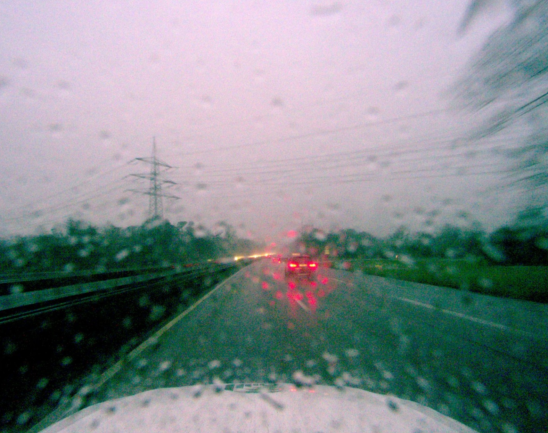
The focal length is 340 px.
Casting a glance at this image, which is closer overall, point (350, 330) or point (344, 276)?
point (350, 330)

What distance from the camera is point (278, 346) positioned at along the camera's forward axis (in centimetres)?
570

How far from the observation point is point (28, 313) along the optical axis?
16.8ft

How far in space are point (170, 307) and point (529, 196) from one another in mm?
17265

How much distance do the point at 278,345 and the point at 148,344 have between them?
2325 millimetres

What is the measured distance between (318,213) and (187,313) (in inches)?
1777

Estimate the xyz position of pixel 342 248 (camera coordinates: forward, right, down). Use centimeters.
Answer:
(5234, 1014, 503)

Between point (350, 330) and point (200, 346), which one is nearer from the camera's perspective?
point (200, 346)

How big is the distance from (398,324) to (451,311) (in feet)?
8.85

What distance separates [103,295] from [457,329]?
315 inches

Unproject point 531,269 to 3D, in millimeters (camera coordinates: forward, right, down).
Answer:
(42712, 30699, 6430)

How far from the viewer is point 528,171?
53.1ft

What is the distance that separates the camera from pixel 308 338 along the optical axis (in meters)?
6.11

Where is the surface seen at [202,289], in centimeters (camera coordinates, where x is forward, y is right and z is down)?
(1566, -348, 344)

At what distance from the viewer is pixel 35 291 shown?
5186 millimetres

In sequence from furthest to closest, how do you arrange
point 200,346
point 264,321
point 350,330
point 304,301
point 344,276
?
point 344,276, point 304,301, point 264,321, point 350,330, point 200,346

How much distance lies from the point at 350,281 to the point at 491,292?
3812cm

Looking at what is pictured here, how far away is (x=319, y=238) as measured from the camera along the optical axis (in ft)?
174

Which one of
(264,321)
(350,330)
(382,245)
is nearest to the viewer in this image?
(350,330)

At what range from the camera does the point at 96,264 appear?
49.8m

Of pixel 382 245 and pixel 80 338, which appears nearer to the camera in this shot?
pixel 80 338

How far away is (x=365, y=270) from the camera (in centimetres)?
3588

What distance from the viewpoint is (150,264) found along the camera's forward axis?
45.9 metres
